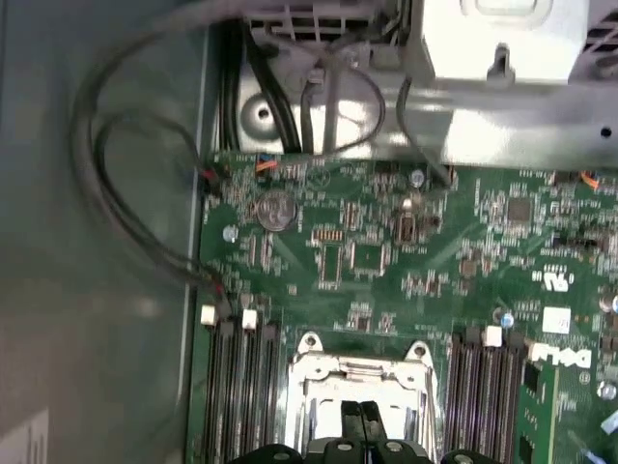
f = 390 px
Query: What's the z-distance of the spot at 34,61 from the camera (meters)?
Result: Roughly 0.091 m
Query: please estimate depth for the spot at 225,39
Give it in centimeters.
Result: Roughly 21.5 cm
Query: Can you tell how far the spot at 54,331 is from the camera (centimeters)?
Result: Roughly 10.5 cm
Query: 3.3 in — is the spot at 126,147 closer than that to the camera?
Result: Nope
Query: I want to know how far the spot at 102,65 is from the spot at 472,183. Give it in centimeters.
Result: Roughly 16.7 cm
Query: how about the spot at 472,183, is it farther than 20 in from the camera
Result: Nope
